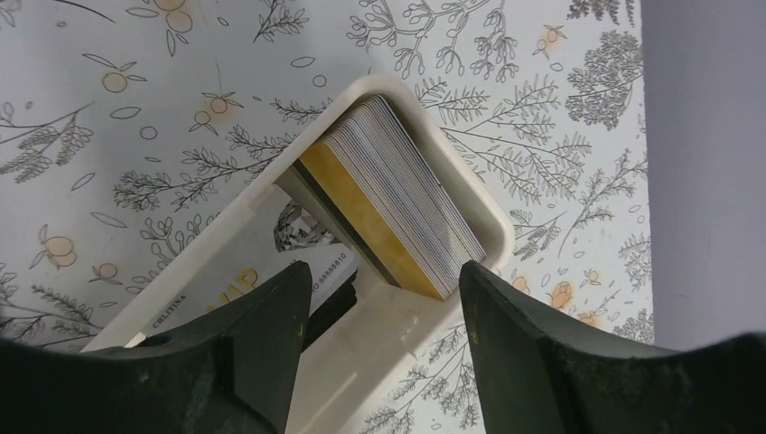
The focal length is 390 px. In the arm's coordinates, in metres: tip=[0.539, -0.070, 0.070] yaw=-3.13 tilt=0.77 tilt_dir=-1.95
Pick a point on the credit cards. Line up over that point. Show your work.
Credit cards: pixel (397, 199)
Spot straight below the gripper: (357, 246)
Gap right in the image ≈ 0.008 m
Gap up in the image ≈ 0.026 m
Image right, in the arm's axes = (cos(yaw), sin(yaw)) = (cos(-3.13), sin(-3.13)) = (-1.000, -0.012)
Image up, in the arm's axes = (-sin(yaw), cos(yaw)) = (0.012, -1.000)
Move = gap right × image right + gap up × image up = 0.008 × (-1.000, -0.012) + 0.026 × (0.012, -1.000) = (-0.008, -0.026) m
Goal = tip + move = (0.539, -0.070) + (-0.008, -0.026) = (0.531, -0.096) m
Distance to move = √((-0.008)² + (-0.026)²) = 0.027 m
Lined up already (within 0.02 m)? 0.027 ≥ 0.02, so no
